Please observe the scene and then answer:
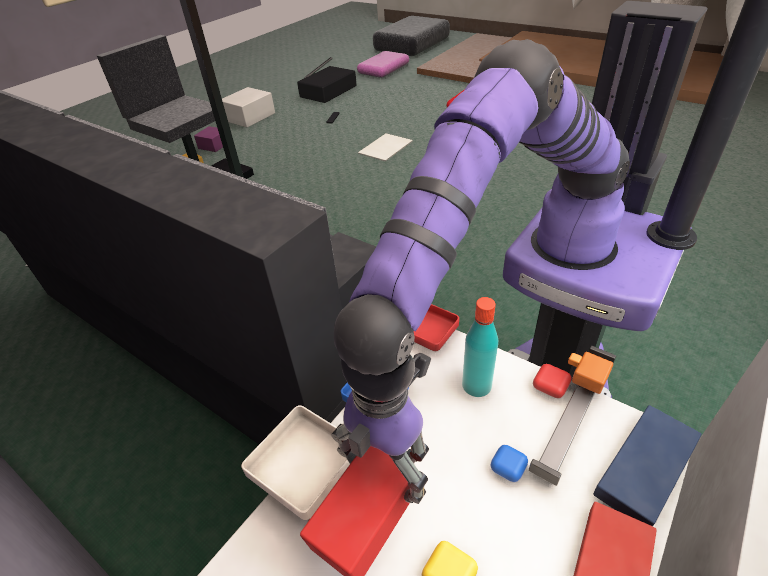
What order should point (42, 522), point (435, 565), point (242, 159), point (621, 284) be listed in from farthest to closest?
point (242, 159), point (42, 522), point (621, 284), point (435, 565)

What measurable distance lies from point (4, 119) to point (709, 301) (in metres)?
2.579

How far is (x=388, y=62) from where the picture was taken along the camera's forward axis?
14.024 ft

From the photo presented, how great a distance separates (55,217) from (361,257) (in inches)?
36.05

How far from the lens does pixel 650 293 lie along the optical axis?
2.841 feet

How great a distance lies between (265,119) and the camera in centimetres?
374.1

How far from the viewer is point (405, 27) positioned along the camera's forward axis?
15.511 ft

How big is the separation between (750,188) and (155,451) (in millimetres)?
3126

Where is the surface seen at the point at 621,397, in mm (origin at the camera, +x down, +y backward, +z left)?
(386, -1740, -837)

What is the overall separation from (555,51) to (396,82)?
1.413 metres

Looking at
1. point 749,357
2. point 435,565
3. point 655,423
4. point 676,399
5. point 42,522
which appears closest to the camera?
point 435,565

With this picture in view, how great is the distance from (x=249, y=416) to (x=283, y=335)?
0.691 meters

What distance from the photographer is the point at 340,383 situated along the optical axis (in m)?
1.240

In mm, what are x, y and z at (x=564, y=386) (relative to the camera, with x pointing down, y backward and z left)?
(165, -829, -303)

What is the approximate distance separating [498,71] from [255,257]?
51.3cm

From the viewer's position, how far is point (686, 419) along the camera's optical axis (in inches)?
65.39

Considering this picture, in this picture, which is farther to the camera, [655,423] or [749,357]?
[749,357]

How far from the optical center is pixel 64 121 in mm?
1364

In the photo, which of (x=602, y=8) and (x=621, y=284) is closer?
(x=621, y=284)

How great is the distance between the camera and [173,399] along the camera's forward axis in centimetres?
184.8

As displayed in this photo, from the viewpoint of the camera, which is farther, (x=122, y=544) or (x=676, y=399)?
(x=676, y=399)

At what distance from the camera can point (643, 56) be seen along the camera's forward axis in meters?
0.879

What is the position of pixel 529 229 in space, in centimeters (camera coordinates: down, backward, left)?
(-12.2, -102.7, -30.3)
